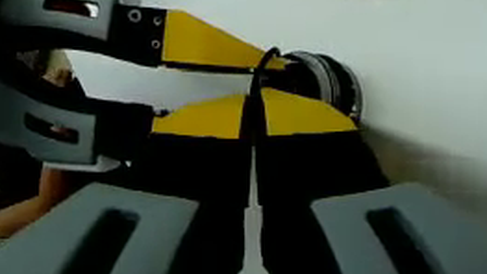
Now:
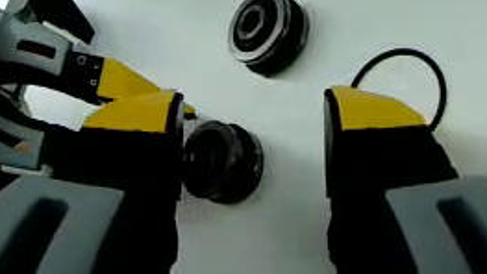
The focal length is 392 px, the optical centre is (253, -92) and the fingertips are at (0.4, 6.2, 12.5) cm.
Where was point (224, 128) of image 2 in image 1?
[314, 61]
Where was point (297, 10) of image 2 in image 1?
out of view
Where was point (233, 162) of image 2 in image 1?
[328, 102]
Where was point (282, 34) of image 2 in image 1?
out of view
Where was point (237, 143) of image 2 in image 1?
[332, 79]
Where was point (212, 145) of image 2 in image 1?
[301, 79]
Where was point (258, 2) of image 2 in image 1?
out of view
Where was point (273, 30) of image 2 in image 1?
out of view
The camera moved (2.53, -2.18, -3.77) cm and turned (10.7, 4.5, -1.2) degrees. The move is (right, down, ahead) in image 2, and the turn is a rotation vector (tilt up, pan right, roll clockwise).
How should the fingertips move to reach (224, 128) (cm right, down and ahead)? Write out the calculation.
Same point in image 1: (314, 61)
Lens distortion: too large to triangulate
Estimated depth: about 16.2 cm
Right of the camera: about -1.3 cm
Down from the camera: about 10.3 cm
From the fingertips = (right, down, depth) - fingertips = (-1.3, 10.3, 16.2) - (0.4, 6.2, 12.5) = (-1.7, 4.1, 3.7) cm
Between the fingers? no
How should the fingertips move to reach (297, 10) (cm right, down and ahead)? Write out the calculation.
Same point in image 1: out of view, so can't triangulate
Estimated depth: about 18.9 cm
Right of the camera: about 2.2 cm
Down from the camera: about 5.1 cm
From the fingertips = (right, down, depth) - fingertips = (2.2, 5.1, 18.9) - (0.4, 6.2, 12.5) = (1.8, -1.1, 6.4) cm
Between the fingers? no
